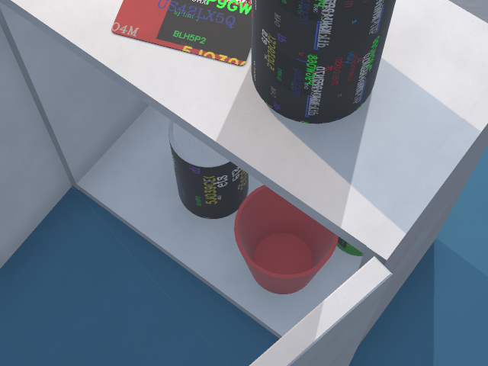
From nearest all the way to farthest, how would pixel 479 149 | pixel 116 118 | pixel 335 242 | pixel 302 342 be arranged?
pixel 302 342
pixel 479 149
pixel 335 242
pixel 116 118

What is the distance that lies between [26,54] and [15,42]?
2.1 cm

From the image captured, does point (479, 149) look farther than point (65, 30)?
Yes

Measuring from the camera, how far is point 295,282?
732 mm

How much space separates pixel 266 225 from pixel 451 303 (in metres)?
0.182

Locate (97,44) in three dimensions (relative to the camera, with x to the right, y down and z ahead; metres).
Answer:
(-0.089, -0.084, 0.540)

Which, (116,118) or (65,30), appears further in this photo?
(116,118)

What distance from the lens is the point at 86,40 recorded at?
0.542 meters

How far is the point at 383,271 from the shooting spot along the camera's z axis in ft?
1.577

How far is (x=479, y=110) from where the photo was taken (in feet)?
1.708

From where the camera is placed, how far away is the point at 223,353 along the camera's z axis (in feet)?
2.570

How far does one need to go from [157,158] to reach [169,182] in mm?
28

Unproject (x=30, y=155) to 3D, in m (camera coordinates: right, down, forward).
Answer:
(-0.178, -0.023, 0.741)

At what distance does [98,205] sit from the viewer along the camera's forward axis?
0.841 meters

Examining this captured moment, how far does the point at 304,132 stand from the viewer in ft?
1.691

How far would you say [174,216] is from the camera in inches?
32.37

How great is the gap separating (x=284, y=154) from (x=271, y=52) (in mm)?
70

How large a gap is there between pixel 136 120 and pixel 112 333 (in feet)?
0.686

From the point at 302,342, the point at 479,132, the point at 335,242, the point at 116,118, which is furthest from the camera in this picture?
the point at 116,118

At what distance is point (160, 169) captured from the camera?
0.842m

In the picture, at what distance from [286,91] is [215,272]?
344 mm

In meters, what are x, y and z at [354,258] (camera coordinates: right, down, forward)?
(0.101, 0.068, 0.805)
